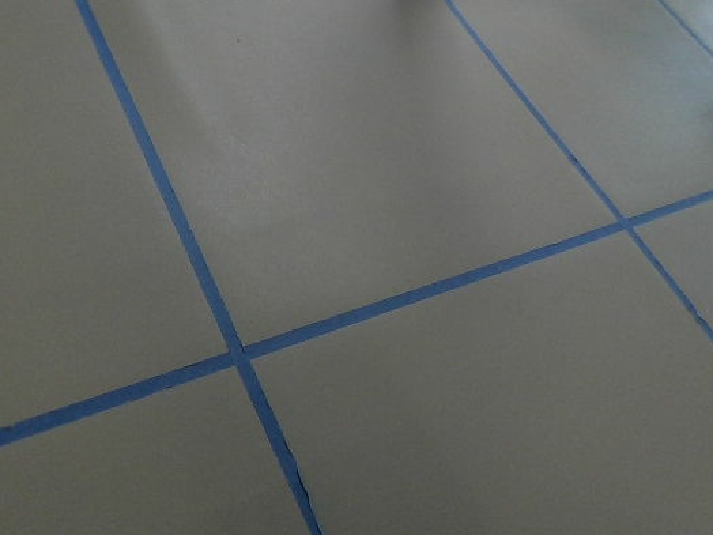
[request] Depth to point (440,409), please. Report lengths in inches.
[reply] Roughly 17.0 in
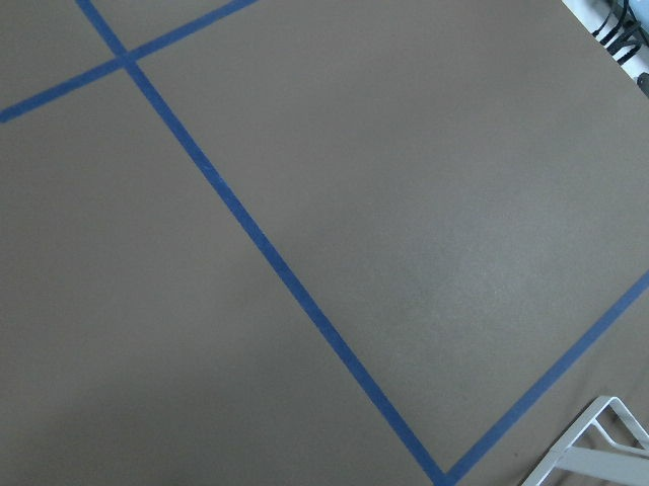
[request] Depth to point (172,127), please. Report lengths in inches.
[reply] Roughly 14.0 in
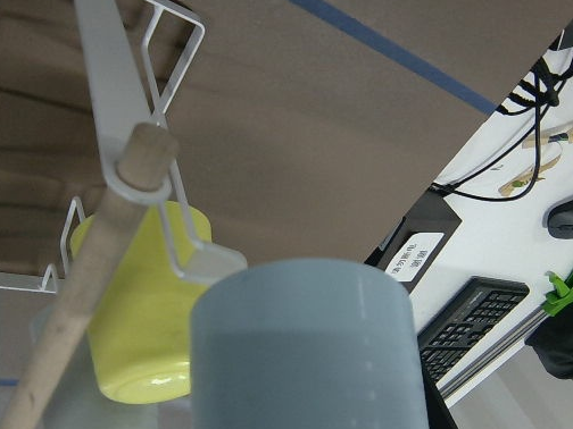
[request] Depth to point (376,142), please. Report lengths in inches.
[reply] Roughly 16.2 in
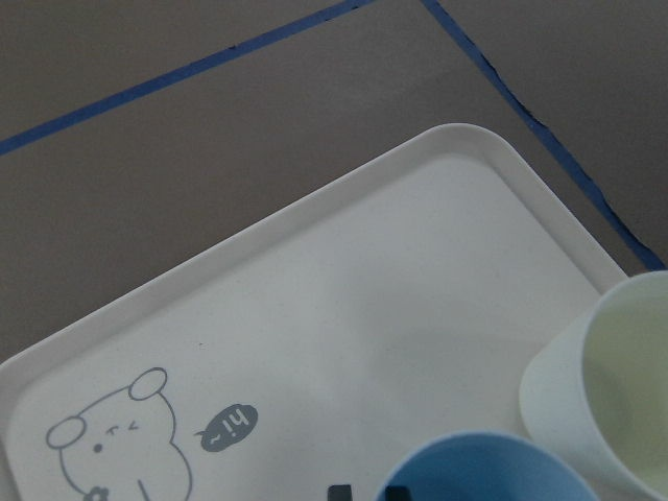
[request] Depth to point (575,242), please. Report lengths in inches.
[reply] Roughly 10.1 in
